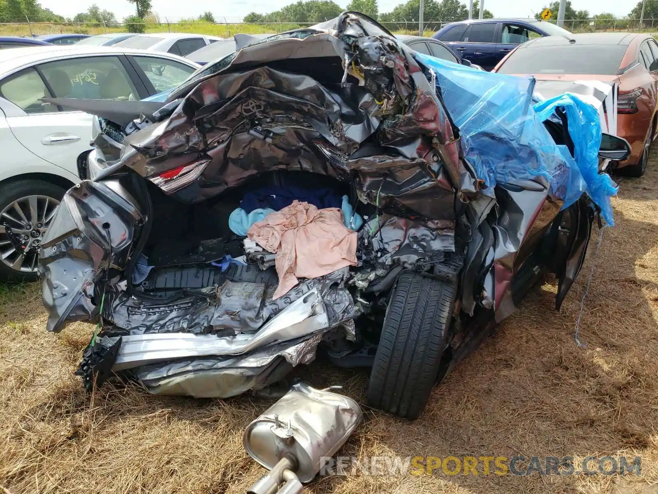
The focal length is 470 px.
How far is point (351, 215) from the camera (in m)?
3.059
